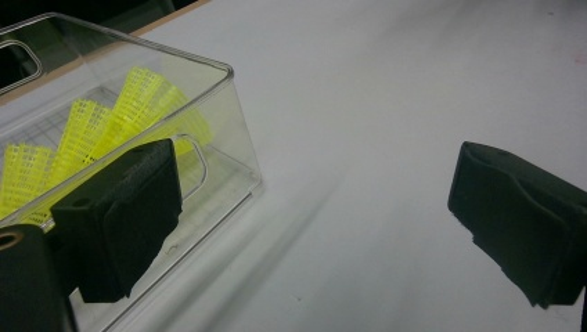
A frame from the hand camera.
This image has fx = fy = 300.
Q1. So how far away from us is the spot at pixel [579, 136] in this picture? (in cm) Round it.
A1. 18

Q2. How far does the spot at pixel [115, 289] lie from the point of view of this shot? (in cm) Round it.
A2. 6

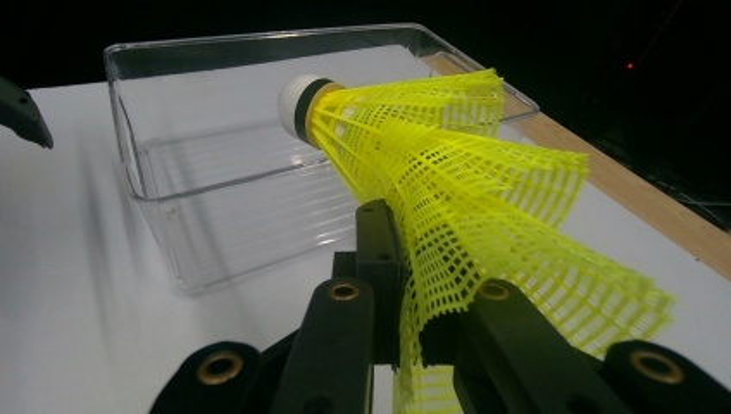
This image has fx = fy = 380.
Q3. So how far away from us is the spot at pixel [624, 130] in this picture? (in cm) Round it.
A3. 158

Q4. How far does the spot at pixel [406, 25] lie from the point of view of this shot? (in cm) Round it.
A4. 34

